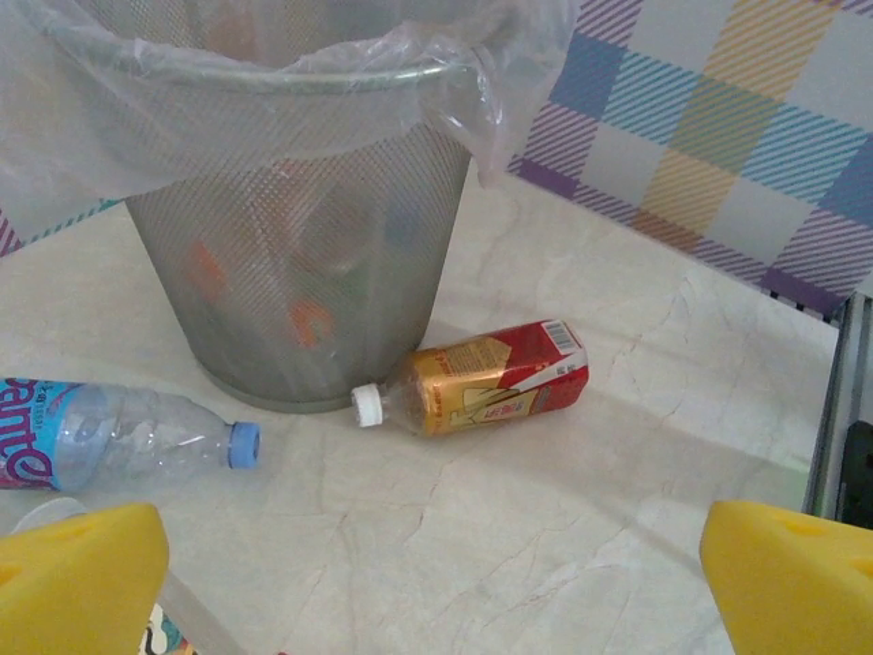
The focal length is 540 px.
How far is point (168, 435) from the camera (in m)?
0.349
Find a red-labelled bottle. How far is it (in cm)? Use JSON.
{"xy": [478, 380], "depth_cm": 39.2}
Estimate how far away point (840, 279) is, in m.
0.619
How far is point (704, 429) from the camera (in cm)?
46.3
